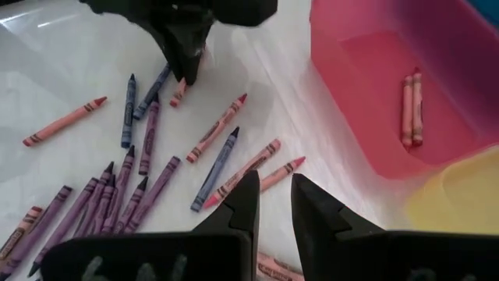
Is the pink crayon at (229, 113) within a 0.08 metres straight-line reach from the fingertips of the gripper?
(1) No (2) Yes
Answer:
(1)
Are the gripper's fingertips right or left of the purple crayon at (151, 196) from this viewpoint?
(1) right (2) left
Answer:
(1)
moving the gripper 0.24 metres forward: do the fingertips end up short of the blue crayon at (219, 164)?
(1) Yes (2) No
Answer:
(2)
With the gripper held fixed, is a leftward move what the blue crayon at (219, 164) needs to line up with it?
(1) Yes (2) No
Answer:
(2)
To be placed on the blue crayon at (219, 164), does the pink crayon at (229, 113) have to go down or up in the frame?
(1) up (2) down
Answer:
(2)
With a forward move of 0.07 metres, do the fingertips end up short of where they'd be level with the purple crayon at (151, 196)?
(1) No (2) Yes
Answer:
(2)
